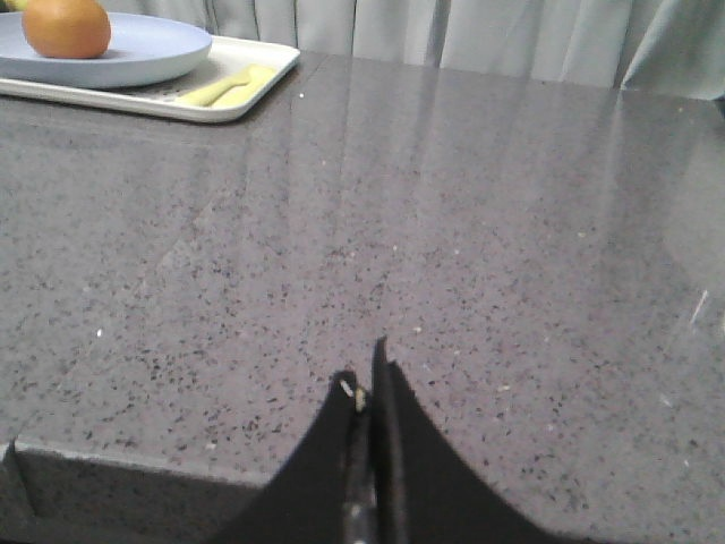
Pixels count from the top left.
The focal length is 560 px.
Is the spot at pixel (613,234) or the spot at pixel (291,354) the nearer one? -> The spot at pixel (291,354)
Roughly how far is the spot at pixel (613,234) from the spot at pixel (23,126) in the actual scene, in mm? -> 409 millimetres
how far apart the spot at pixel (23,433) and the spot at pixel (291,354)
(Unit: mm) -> 94 millimetres
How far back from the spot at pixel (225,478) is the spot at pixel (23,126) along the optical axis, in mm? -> 227 millimetres
